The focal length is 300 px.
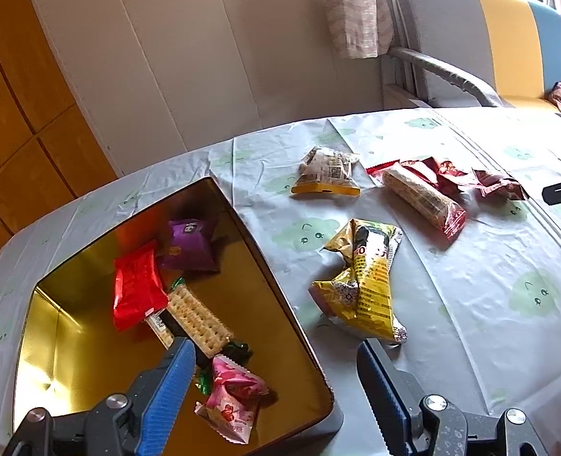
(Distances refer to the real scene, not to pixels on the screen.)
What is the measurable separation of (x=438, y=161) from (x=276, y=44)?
109.2 centimetres

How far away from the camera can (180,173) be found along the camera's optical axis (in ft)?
1.501

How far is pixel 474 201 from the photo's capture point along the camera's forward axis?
27.7 cm

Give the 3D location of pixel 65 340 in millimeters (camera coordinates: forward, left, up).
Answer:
(261, 252, -123)

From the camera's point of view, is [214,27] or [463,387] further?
[214,27]

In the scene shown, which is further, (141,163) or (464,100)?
(141,163)

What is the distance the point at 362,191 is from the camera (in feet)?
1.049

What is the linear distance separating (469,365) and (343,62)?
132.1 cm

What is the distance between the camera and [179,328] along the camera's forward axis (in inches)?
8.49

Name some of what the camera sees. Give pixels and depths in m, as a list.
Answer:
- red pack (137, 285): 0.262 m
- purple pack (190, 244): 0.280 m
- gold box (50, 351): 0.245 m
- yellow bag (362, 288): 0.193 m
- desk (519, 336): 0.159 m
- pink pack (231, 394): 0.163 m

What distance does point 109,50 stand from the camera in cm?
98.5

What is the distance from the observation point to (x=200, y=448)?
0.159 m

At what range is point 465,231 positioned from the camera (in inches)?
9.74

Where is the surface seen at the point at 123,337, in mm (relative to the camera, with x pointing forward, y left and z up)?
(247, 155, -103)

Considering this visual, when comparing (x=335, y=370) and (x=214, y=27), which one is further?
(x=214, y=27)

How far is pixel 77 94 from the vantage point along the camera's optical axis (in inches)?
42.33

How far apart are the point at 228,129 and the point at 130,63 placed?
57.4cm

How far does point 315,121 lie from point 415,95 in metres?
0.853
